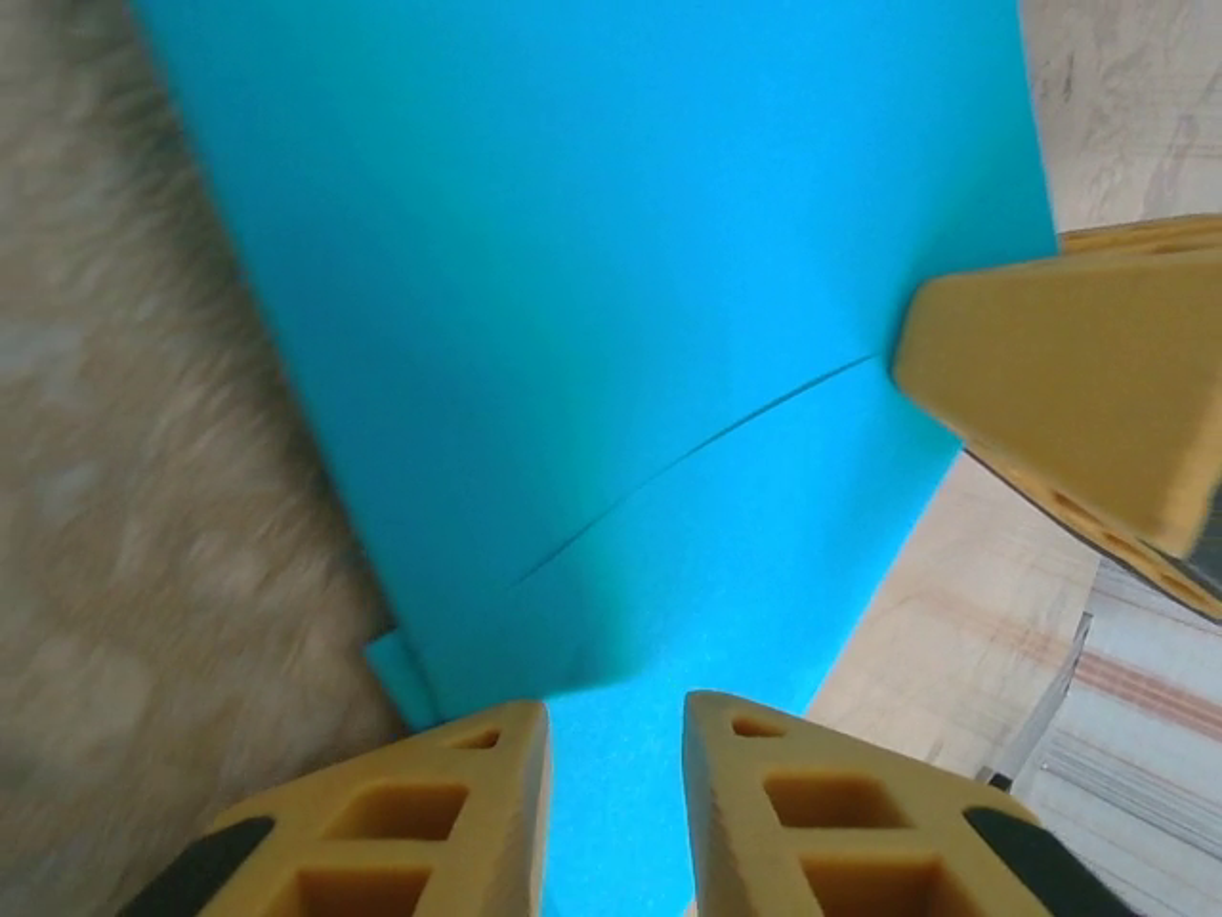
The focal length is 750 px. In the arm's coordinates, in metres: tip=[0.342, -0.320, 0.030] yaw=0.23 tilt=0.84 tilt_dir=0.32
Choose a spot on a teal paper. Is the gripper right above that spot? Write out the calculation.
Teal paper: at (587, 256)
Spot straight below the gripper: (572, 701)
Error right in the image ≈ 0.003 m
Error up in the image ≈ 0.057 m
Image right, in the arm's axes = (cos(yaw), sin(yaw)) = (cos(0.23), sin(0.23)) = (0.974, 0.228)
Image up, in the arm's axes = (-sin(yaw), cos(yaw)) = (-0.228, 0.974)
Move = error right × image right + error up × image up = 0.003 × (0.974, 0.228) + 0.057 × (-0.228, 0.974) = (-0.010, 0.056) m
Target = tip + move = (0.342, -0.320) + (-0.010, 0.056) = (0.332, -0.264) m
Length of the move = √((-0.010)² + 0.056²) = 0.057 m
Lined up (within 0.02 m)? 0.057 ≥ 0.02, so no
